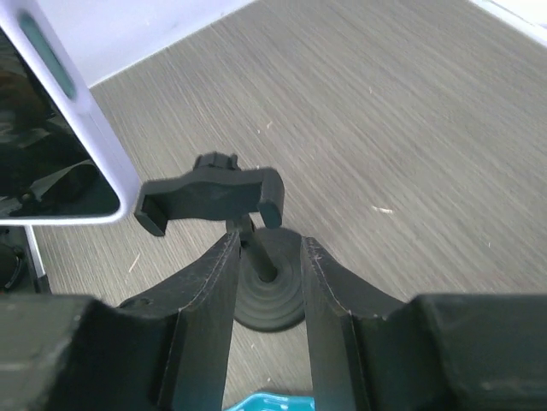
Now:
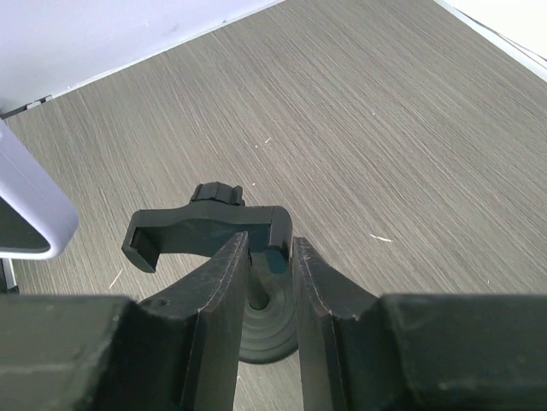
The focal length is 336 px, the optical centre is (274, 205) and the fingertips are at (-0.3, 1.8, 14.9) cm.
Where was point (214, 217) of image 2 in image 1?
[213, 180]
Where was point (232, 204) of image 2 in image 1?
[228, 168]
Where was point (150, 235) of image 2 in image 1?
[159, 202]
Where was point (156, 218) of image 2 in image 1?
[162, 186]
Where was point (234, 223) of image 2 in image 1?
[230, 184]
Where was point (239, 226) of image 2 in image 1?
[234, 187]
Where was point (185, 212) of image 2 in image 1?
[187, 179]
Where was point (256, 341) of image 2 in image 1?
[267, 310]
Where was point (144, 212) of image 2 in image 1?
[151, 182]
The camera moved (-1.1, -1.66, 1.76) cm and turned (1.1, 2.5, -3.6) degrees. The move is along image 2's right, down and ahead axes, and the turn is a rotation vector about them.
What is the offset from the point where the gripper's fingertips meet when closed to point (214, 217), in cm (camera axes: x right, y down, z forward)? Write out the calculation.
Same point in image 1: (213, 180)
Lens distortion: small
With the camera's turn undone = (213, 180) rotated by (-1.1, -2.5, 3.6) degrees = (199, 182)
Shift in y = 182 - 217 = -35 px
Pixels from centre = 182 - 205 = -23 px
Depth = (focal length * move down - pixels from centre * move ahead) / shift = (336 * (-1.66) - (-23) * 1.76) / (-35) = (-557.76 - (-40.48)) / (-35) = -517.28 / (-35) = 14.8 cm
Right of the camera = (x - centre x) * depth / focal length = (214 - 274) * 14.8 / 336 = -2.6 cm
Down from the camera = (y - centre y) * depth / focal length = (217 - 205) * 14.8 / 336 = 0.5 cm
Offset = (right, down, depth) - fingertips = (-2.6, 0.5, 14.8) - (-0.3, 1.8, 14.9) = (-2.3, -1.3, -0.1) cm
Would the fingertips close on that exact spot? maybe
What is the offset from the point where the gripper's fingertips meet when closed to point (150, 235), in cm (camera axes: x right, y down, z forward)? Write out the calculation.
Same point in image 1: (159, 202)
Lens distortion: small
With the camera's turn undone = (159, 202) rotated by (-1.1, -2.5, 3.6) degrees = (143, 201)
Shift in y = 201 - 235 = -34 px
Pixels from centre = 201 - 205 = -4 px
Depth = (focal length * move down - pixels from centre * move ahead) / shift = (336 * (-1.66) - (-4) * 1.76) / (-34) = (-557.76 - (-7.04)) / (-34) = -550.72 / (-34) = 16.2 cm
Right of the camera = (x - centre x) * depth / focal length = (150 - 274) * 16.2 / 336 = -6.0 cm
Down from the camera = (y - centre y) * depth / focal length = (235 - 205) * 16.2 / 336 = 1.4 cm
Offset = (right, down, depth) - fingertips = (-6.0, 1.4, 16.2) - (-0.3, 1.8, 14.9) = (-5.7, -0.4, 1.3) cm
Would the fingertips close on that exact spot? no
